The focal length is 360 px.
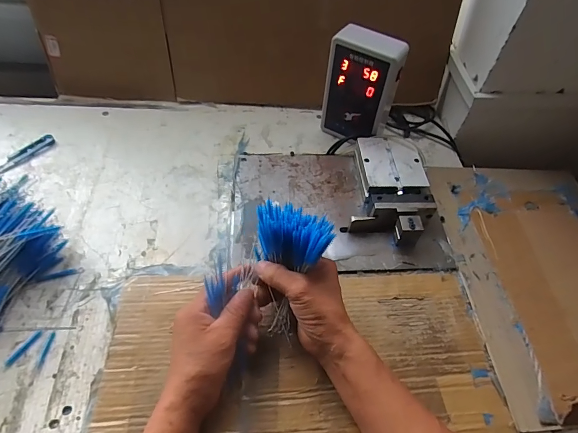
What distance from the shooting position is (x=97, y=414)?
39.1cm

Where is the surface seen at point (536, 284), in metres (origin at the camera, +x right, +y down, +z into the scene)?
(0.357, 0.098, 0.501)

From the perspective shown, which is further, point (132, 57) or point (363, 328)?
point (132, 57)

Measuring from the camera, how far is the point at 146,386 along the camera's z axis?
40.8 cm

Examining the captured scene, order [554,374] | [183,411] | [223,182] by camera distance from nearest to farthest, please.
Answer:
1. [183,411]
2. [554,374]
3. [223,182]

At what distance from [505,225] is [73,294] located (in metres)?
0.629

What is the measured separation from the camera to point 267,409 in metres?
0.397

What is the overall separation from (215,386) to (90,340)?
17.9 cm

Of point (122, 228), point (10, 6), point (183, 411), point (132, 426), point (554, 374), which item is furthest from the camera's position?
point (10, 6)

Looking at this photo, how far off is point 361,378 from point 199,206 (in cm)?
34.6

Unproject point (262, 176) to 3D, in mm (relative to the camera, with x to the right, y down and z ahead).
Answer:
(-41, -65, 593)

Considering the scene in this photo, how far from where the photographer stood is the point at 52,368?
1.375ft

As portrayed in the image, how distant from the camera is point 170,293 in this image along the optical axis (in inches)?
18.67

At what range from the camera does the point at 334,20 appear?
0.651 meters

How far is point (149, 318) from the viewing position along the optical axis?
0.452 meters

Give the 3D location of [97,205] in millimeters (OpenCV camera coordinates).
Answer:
(-284, -16, 561)

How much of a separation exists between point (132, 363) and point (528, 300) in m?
0.514

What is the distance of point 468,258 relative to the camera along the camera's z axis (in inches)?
20.38

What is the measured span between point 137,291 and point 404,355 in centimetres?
34.3

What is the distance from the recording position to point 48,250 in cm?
48.9

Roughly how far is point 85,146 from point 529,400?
749 millimetres

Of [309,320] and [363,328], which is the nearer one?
[309,320]

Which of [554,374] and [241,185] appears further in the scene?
[241,185]
